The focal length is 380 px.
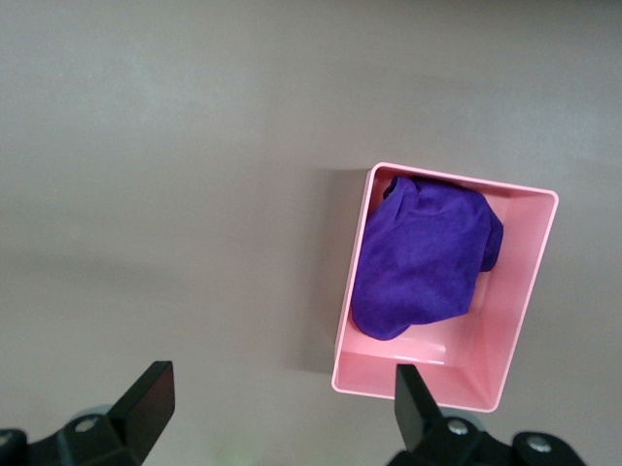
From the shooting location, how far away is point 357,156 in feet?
1.823

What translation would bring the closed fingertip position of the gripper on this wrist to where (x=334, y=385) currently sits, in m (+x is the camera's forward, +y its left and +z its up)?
(0.356, -0.041, -0.150)

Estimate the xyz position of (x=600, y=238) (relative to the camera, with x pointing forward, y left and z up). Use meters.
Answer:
(0.579, -0.446, -0.006)

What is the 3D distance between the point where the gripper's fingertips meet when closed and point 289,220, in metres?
0.419

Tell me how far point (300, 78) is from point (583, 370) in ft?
2.155

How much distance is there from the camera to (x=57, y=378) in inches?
24.80

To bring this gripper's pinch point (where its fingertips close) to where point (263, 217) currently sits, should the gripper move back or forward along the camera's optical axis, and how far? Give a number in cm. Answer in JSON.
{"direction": "forward", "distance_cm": 40.9}

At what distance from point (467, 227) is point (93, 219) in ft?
1.870

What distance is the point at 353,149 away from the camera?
553 millimetres

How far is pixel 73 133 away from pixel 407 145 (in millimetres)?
492

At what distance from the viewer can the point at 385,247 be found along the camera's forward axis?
578 millimetres

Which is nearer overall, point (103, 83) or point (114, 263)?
point (103, 83)

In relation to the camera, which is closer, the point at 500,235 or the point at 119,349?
the point at 500,235

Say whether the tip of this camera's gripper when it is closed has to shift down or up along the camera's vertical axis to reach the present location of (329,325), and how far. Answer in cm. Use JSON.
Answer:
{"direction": "down", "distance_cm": 8.8}

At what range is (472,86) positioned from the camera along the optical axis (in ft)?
1.754

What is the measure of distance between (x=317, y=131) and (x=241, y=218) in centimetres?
17.3

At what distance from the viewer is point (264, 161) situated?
556 mm

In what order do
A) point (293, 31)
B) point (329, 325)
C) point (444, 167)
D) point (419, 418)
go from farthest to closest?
point (329, 325)
point (444, 167)
point (293, 31)
point (419, 418)

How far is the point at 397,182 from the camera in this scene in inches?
20.46

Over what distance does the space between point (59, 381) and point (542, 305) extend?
31.97 inches

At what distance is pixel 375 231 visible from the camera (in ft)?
1.803

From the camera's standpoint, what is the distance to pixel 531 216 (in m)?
0.514

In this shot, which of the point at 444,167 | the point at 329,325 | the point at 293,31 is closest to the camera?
the point at 293,31

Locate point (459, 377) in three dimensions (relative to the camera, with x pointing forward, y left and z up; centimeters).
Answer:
(60.0, -23.4, -22.9)

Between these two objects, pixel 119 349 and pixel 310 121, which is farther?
pixel 119 349

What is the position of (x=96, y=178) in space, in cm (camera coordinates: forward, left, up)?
(56.1, 32.6, 8.5)

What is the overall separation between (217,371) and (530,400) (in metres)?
0.533
